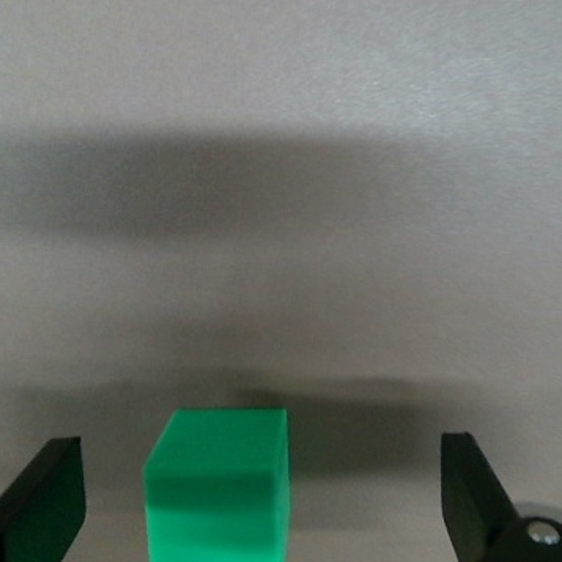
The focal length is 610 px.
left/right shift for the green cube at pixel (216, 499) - 1.1 cm left
